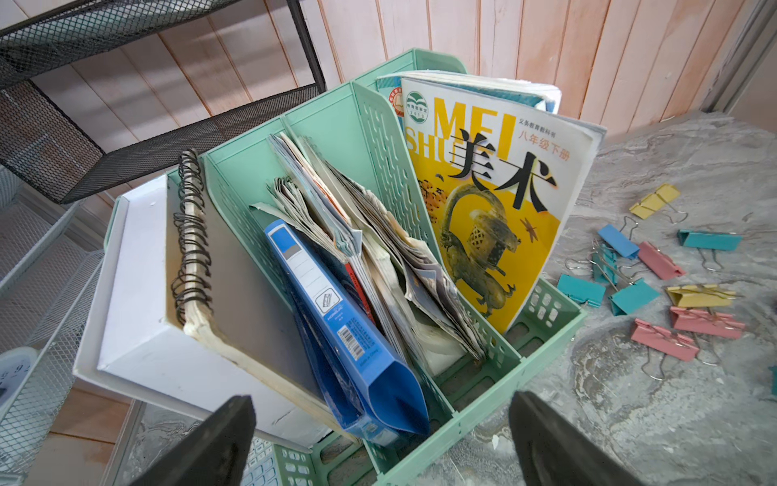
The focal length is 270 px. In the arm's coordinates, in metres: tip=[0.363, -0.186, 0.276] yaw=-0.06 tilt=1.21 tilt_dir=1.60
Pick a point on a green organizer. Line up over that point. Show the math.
Green organizer: pixel (346, 118)
Where the gripper would land: (438, 474)
Gap right in the picture ≈ -0.043 m
Gap up in the picture ≈ 0.273 m
Picture right, in the arm's axes = (cos(yaw), sin(yaw)) = (cos(-0.06), sin(-0.06)) = (0.998, -0.060)
Picture up, in the arm's axes = (-sin(yaw), cos(yaw)) = (0.060, 0.998)
Move = gap right * picture right + gap up * picture up = -0.043 * (0.998, -0.060) + 0.273 * (0.060, 0.998) = (-0.027, 0.275) m
Goal = tip + move = (0.363, -0.186) + (-0.027, 0.275) = (0.336, 0.089) m
Distance to move = sqrt((-0.027)^2 + 0.275^2) = 0.276 m
Lined up to begin with (within 0.02 m)? 0.276 >= 0.02, so no
